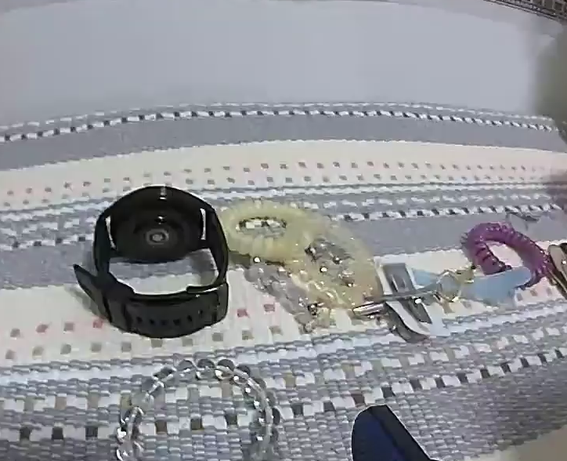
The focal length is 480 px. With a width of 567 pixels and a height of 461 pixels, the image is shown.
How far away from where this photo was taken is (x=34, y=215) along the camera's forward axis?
26.1 cm

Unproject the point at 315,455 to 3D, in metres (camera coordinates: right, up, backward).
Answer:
(0.015, -0.079, -0.161)

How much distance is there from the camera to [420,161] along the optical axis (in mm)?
358

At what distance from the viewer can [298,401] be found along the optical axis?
18.0cm

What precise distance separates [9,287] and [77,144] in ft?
0.469

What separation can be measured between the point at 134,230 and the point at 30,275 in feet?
0.201

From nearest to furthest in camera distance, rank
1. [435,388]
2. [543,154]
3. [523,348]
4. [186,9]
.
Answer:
1. [435,388]
2. [523,348]
3. [186,9]
4. [543,154]

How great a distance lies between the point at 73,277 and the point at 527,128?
1.449ft

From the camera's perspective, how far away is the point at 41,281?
218 mm

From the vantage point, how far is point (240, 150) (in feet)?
1.092

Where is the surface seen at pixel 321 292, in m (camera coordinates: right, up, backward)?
(0.018, -0.028, -0.226)

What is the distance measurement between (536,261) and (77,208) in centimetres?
27.8

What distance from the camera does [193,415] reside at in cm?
16.9

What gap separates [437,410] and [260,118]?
0.837 feet

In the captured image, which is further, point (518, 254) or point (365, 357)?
point (518, 254)

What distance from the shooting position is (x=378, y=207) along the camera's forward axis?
30.3 centimetres

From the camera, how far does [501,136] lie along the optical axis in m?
0.416

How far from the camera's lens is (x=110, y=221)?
8.42 inches

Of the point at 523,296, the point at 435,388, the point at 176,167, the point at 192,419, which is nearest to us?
the point at 192,419

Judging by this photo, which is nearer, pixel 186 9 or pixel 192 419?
pixel 192 419

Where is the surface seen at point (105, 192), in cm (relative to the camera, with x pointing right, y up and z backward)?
(-10.8, 2.4, -28.1)

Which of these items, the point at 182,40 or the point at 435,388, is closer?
the point at 435,388

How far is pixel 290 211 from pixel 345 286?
61 mm
